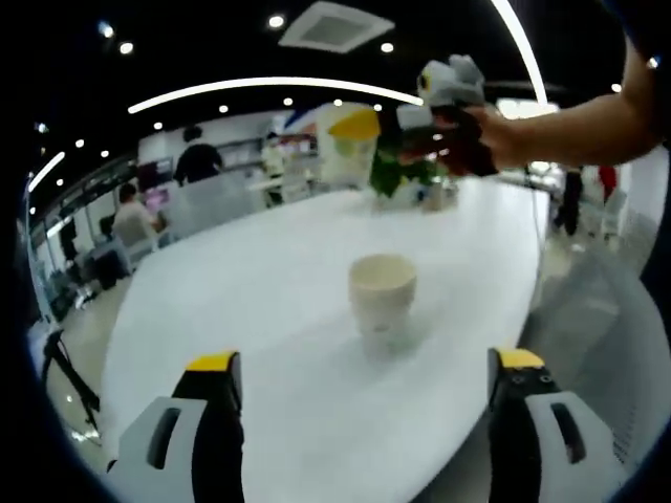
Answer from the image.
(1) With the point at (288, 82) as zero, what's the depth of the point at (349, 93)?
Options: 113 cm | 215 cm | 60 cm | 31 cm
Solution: 215 cm
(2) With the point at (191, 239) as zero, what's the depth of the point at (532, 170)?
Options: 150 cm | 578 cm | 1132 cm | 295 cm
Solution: 150 cm
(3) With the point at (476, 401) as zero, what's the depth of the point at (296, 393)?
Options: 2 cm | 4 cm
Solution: 4 cm
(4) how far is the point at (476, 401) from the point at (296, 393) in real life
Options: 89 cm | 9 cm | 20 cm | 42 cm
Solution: 20 cm
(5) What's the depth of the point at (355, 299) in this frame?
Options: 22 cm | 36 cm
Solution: 22 cm
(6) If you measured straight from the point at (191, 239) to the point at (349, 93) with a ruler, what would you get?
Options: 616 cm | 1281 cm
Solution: 616 cm
